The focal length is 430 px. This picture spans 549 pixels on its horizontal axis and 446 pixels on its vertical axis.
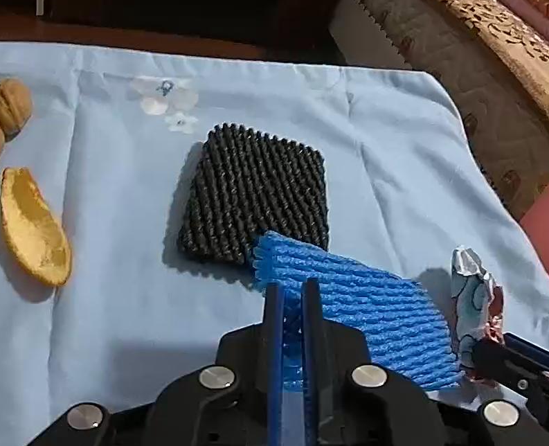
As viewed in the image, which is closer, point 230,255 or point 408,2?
point 230,255

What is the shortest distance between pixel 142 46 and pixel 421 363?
4.076ft

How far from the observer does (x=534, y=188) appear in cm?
59.6

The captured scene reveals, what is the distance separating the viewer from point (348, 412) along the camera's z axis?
7.2 centimetres

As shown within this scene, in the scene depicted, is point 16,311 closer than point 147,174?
Yes

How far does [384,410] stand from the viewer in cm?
6.7

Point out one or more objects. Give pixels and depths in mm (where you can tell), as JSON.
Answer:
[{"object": "orange peel", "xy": [35, 228], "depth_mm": 188}, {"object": "blue foam net", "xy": [359, 310]}]

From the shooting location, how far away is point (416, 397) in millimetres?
69

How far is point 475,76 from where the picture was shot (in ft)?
2.36

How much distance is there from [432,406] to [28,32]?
1.41 metres

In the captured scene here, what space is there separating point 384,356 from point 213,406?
9.0 cm

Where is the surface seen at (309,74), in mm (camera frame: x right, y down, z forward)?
(29, -122, 336)

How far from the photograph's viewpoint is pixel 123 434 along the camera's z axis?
0.225ft

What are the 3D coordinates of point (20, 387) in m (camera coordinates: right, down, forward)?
(-0.109, 0.073, 0.150)

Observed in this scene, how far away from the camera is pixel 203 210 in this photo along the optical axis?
22.0 centimetres

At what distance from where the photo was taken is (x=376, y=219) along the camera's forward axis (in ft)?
0.91

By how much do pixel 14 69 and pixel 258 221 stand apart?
203 millimetres

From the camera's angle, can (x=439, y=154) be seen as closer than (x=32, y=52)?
No
